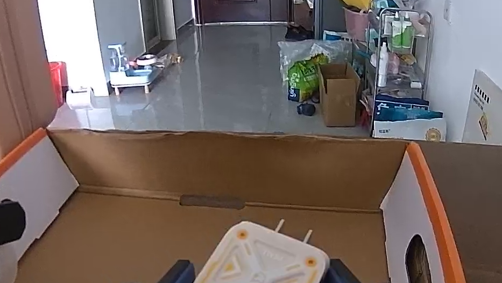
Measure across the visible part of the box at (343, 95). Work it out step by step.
True size: about 20.6 cm
Opposite edges: (320, 95), (358, 95)
Size in pixels = 358 - 320 = 38 px
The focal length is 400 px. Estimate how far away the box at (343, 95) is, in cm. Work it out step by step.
Distance = focal length * true size / size in pixels = 400 * 20.6 / 38 = 216.8 cm
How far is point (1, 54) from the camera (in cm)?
34.4
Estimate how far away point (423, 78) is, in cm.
176.2
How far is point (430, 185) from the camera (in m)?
0.240
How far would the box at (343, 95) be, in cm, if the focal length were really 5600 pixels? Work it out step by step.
Distance = focal length * true size / size in pixels = 5600 * 20.6 / 38 = 3035.8 cm
